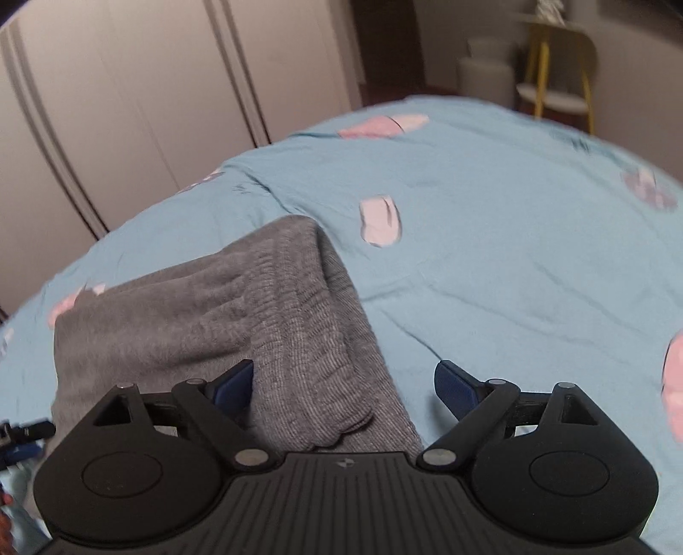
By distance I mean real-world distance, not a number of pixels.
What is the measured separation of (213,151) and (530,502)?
1.413 metres

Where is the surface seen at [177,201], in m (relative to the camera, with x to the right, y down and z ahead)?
(-0.299, -0.157, 0.493)

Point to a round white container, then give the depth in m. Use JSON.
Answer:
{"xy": [487, 68], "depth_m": 1.247}

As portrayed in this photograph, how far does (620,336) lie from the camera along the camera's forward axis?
0.173 metres

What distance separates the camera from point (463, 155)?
368 mm

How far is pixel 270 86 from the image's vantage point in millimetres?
1098

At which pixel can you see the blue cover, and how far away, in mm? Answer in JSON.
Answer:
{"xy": [512, 255], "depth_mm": 247}

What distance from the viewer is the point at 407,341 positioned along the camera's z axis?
0.219 m

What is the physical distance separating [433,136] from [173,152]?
3.662 feet

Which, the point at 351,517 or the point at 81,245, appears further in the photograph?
the point at 81,245

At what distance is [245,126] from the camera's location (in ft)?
3.822

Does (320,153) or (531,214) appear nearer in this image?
(531,214)

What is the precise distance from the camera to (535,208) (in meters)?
0.280

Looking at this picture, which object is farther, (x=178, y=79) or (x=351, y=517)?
(x=178, y=79)

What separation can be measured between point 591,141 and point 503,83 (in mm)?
1347

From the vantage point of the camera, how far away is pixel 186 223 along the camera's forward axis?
41.9cm

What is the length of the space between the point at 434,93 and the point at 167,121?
2042 millimetres

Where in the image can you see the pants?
(222, 308)

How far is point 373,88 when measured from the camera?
256.2 cm

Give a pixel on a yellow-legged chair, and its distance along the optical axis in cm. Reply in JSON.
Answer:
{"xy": [559, 64], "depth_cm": 108.9}

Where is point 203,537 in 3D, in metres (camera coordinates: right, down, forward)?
(-0.022, 0.038, 0.034)
